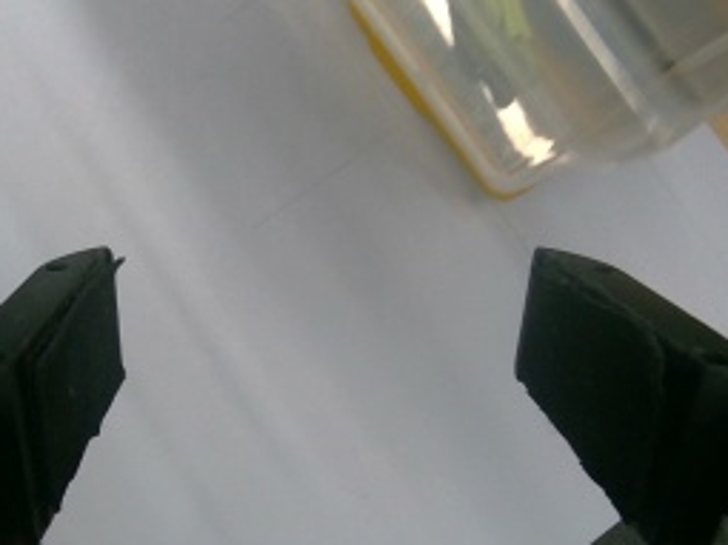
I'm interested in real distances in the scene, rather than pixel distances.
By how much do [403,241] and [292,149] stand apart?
3.58 inches

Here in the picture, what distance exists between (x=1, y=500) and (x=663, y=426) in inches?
3.06

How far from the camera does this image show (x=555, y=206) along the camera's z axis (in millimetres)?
424

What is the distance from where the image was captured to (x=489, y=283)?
41.1cm

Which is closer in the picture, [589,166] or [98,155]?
[98,155]

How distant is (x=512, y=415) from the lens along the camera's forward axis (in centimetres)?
40.9

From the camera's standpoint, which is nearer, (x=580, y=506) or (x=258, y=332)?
(x=258, y=332)

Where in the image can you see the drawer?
[580,29]

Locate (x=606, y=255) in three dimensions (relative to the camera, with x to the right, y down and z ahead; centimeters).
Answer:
(15.4, -1.1, 42.9)

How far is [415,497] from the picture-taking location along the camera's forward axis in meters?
0.394

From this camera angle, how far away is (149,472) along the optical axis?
1.178 ft

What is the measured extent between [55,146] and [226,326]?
0.153 m

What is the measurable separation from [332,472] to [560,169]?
0.243 meters

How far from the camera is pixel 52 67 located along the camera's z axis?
36.1 cm

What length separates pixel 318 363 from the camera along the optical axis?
0.386 meters

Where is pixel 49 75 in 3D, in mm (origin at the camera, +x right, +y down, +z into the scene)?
(-194, -123, 360)

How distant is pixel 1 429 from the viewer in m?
0.063
